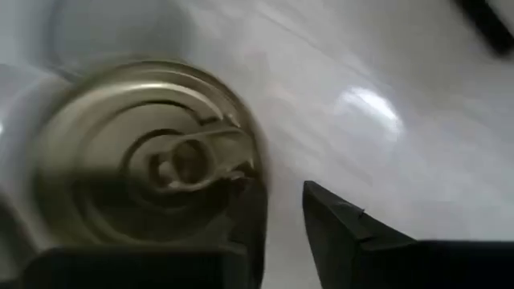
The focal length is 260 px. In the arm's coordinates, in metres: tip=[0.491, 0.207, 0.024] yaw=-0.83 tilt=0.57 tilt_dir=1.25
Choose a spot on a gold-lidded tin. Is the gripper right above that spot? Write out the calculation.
Gold-lidded tin: at (152, 160)
Where the gripper would land: (295, 187)
Error right in the image ≈ -0.059 m
Error up in the image ≈ 0.012 m
Image right, in the arm's axes = (cos(yaw), sin(yaw)) = (cos(-0.83), sin(-0.83)) = (0.675, -0.738)
Image up, in the arm's axes = (-sin(yaw), cos(yaw)) = (0.738, 0.675)
Move = error right · image right + error up · image up = -0.059 · (0.675, -0.738) + 0.012 · (0.738, 0.675) = (-0.031, 0.052) m
Goal = tip + move = (0.491, 0.207) + (-0.031, 0.052) = (0.460, 0.259) m
Distance to move = √((-0.031)² + 0.052²) = 0.061 m
Lined up (within 0.02 m)? 0.061 ≥ 0.02, so no
